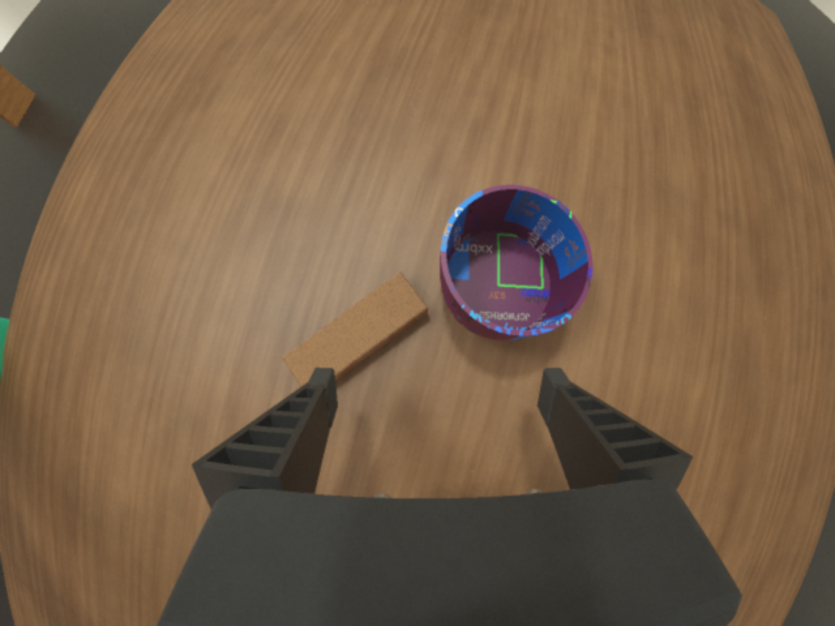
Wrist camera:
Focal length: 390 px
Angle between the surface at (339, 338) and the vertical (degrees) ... 90
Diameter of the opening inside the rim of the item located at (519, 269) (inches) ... 3
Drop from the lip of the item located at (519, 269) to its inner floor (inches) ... 2
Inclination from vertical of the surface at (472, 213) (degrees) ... 2
